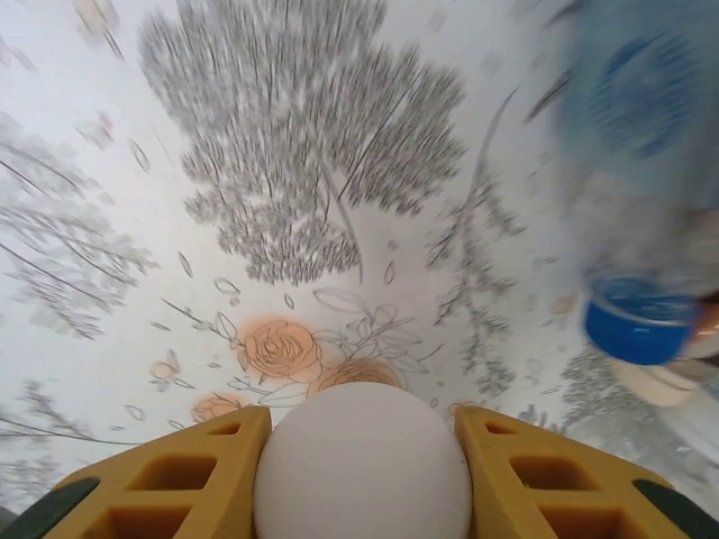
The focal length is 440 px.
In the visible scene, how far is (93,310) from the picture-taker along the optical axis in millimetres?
147

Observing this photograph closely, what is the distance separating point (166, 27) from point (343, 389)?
101mm

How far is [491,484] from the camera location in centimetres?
6.4

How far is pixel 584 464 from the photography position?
6.8 centimetres

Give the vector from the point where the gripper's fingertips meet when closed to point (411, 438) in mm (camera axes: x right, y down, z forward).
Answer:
(8, -4, -15)

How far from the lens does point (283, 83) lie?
12.4cm

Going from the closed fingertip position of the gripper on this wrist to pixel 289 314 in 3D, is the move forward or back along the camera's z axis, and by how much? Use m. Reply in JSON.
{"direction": "forward", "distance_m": 0.068}

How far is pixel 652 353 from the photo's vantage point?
144 millimetres

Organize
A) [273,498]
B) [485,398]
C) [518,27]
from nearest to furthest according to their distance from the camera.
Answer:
[273,498], [518,27], [485,398]

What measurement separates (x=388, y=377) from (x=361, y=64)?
121mm

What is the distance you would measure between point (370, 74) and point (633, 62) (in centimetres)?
6.8

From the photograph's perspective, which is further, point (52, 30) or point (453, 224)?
point (453, 224)

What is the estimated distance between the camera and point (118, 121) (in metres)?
0.121

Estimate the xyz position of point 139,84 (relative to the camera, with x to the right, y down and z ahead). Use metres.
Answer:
(-0.059, -0.049, 0.118)

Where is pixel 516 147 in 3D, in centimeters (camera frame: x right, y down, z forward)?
(5.2, -4.0, 14.6)

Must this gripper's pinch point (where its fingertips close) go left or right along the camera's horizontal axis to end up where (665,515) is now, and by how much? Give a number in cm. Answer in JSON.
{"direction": "right", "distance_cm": 3.8}

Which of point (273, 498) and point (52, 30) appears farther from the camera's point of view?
point (52, 30)

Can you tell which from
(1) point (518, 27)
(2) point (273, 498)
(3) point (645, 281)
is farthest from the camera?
(3) point (645, 281)

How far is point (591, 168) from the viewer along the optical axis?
0.155 metres

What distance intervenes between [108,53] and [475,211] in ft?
0.390

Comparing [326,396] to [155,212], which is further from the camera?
[155,212]

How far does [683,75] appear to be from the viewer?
0.097m

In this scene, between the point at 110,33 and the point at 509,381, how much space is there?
19.3cm

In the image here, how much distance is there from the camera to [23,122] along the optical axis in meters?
0.117

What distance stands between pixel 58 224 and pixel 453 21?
13.0 cm

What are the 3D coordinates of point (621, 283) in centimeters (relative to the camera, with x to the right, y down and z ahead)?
(9.1, 0.5, 15.3)

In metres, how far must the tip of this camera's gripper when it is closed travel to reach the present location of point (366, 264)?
0.073
